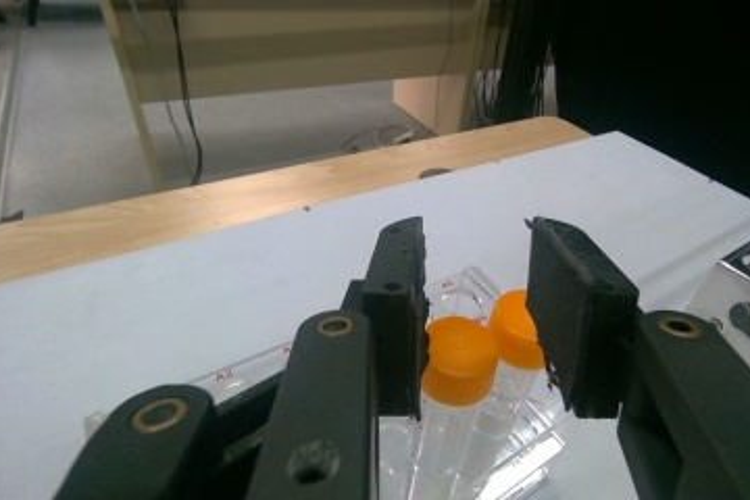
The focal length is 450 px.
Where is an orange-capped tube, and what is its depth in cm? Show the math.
Position in the image: (461, 361)
Opposite edges: (457, 406), (466, 316)
Span in pixels = sqrt((466 - 457)^2 + (406 - 316)^2) = 90 px
Physical span ≈ 1.9 cm
Depth = focal length * physical span / span in pixels = 450 * 1.9 / 90 = 9.5 cm
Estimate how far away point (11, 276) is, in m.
0.297
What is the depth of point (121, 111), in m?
1.944
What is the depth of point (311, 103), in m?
2.240
